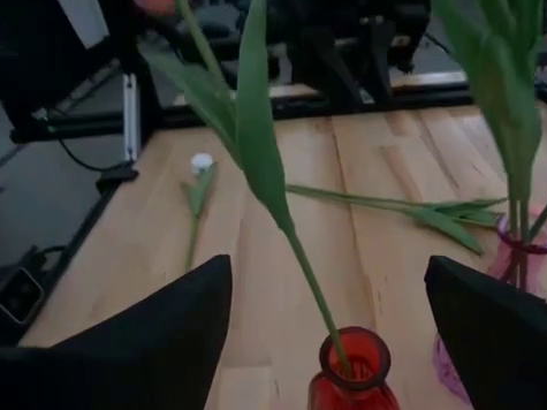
Relative to the camera, the spot at pixel <203, 364> sits at a depth of 8.3 cm.
The range from the camera to the spot at pixel <289, 380> is 29.8 cm.
In camera coordinates, the spot at pixel <127, 387> has a depth of 5.4 cm.
From the look of it, the spot at pixel <14, 200> is 219.4 cm from the camera.
The camera depth at the spot at pixel <441, 384> is 27.8 cm.
In this image, the depth of the spot at pixel <206, 352> is roughly 8.4 cm.
From the look of it, the spot at pixel <475, 222> is 41.1 cm from the camera.
